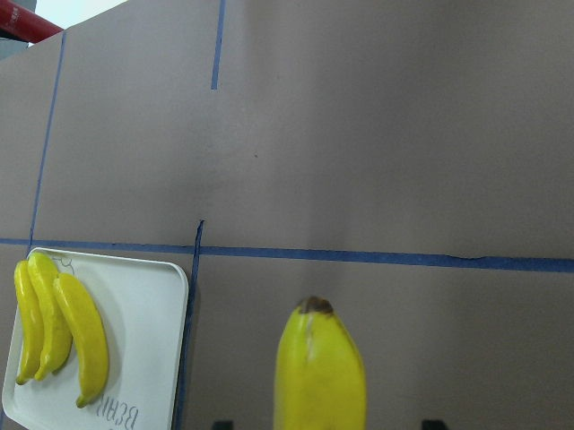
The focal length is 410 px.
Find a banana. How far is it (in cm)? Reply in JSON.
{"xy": [78, 308], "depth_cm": 56.1}
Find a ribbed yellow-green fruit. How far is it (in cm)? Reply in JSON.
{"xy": [30, 315], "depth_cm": 61.3}
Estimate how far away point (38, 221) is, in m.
0.72
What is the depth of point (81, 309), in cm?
56.2
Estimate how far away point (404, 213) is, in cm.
37.0
